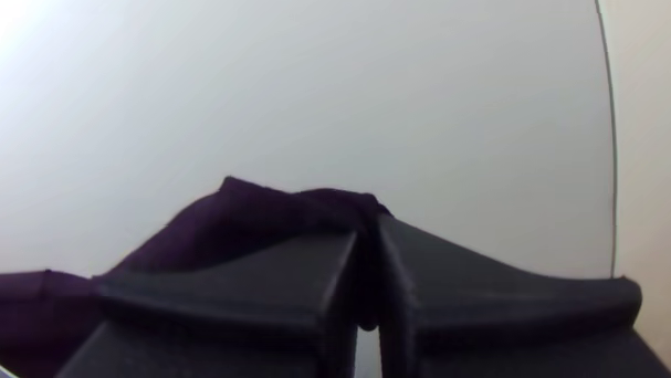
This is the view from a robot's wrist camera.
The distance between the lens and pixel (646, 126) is 63.5 cm.
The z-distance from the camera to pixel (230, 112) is 62.7 cm.
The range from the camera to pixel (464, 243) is 70.1 cm.
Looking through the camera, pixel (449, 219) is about 68.6 cm away.
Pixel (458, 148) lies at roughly 64.9 cm from the camera.
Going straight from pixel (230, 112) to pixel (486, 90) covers 45.3 cm.
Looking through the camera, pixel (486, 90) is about 62.1 cm away.
